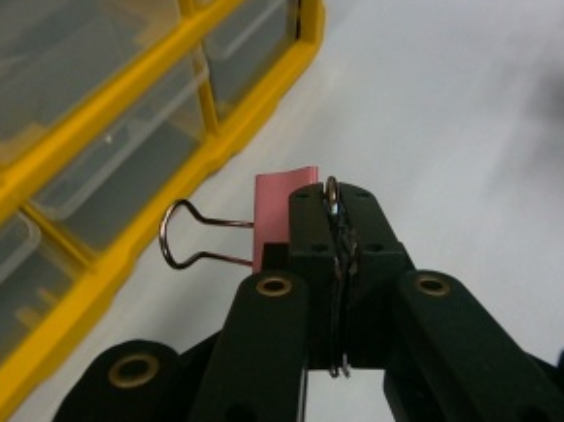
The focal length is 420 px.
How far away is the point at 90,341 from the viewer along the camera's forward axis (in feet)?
0.837

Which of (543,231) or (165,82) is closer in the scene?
(165,82)

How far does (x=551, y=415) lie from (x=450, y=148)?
0.305m

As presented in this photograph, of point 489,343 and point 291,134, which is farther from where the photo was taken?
point 291,134

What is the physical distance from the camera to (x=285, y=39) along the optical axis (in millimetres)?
329

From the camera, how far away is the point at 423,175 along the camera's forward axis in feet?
1.028

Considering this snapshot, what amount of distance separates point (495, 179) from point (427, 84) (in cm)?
10.3

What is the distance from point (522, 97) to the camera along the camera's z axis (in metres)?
0.351

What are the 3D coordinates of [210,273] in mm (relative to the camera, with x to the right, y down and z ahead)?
(-47, 41, 276)

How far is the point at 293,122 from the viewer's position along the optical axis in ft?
1.108

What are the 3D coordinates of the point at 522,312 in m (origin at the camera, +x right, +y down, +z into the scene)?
(0.152, 0.064, 0.263)

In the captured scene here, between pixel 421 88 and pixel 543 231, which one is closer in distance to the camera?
pixel 543 231

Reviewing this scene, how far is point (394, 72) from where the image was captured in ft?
1.198

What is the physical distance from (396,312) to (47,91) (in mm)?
162

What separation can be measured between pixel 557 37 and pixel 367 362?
43.4cm

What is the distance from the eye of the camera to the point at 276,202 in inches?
5.14

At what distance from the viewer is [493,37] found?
38.7 cm

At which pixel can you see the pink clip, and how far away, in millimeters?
[276, 213], 126 millimeters
